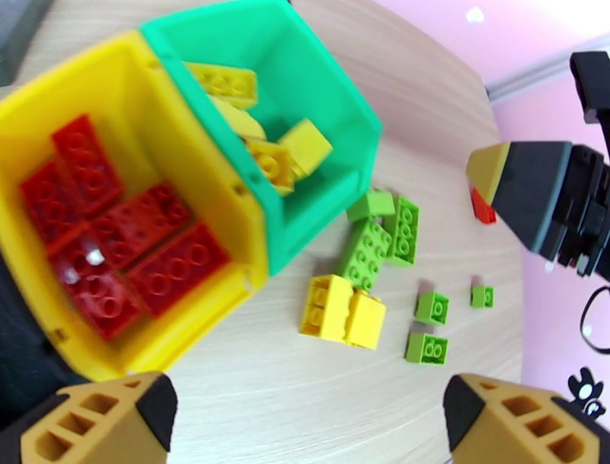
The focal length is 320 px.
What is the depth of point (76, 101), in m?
0.14
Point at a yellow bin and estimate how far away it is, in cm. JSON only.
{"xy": [117, 82], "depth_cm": 16.1}
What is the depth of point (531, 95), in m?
0.54
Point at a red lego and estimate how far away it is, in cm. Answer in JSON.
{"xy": [194, 255], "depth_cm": 19.4}
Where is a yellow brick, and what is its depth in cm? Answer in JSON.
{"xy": [308, 147], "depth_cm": 24.0}
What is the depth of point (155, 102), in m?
0.15
